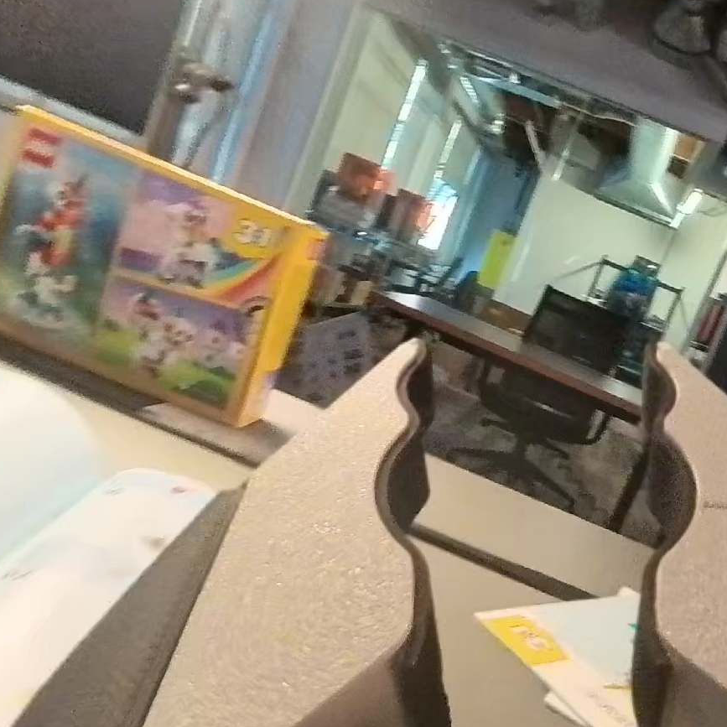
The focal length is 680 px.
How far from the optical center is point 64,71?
2024 mm

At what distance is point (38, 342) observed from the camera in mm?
511

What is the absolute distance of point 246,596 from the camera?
82 mm

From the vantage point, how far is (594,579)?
41.0 centimetres

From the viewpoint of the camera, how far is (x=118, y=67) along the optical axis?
213.8cm

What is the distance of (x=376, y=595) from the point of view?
3.08 inches

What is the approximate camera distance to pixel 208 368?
1.581 feet

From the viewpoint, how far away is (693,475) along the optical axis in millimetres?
86

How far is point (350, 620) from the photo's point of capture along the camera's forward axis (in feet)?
0.250
